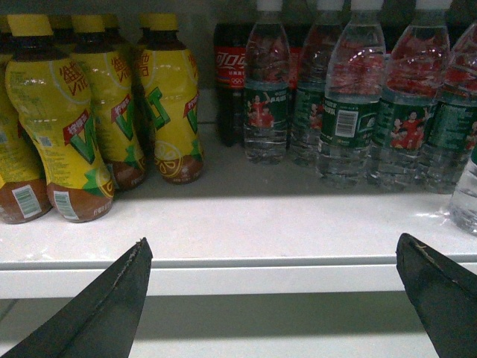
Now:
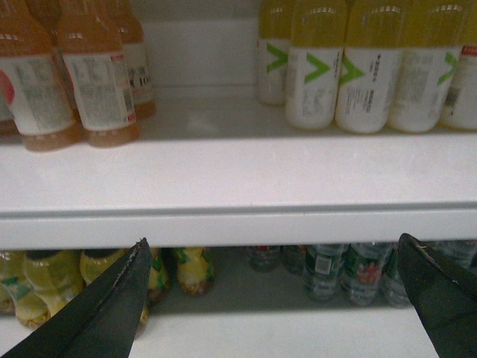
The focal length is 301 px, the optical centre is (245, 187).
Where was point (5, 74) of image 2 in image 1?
out of view
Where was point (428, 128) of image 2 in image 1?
out of view
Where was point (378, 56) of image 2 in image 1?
out of view
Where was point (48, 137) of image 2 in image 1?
out of view
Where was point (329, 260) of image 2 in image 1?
[355, 115]
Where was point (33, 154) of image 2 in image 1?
out of view
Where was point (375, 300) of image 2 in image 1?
[409, 187]
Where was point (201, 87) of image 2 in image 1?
out of view
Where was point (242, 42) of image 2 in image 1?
out of view
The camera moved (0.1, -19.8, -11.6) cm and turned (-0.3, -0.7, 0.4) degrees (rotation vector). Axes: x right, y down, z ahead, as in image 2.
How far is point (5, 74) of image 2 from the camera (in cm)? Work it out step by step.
Match in image 1: out of view, so can't triangulate
Depth by eye ≈ 30.6 cm
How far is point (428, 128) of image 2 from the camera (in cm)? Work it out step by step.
Match in image 1: out of view, so can't triangulate
Depth by eye ≈ 37.8 cm
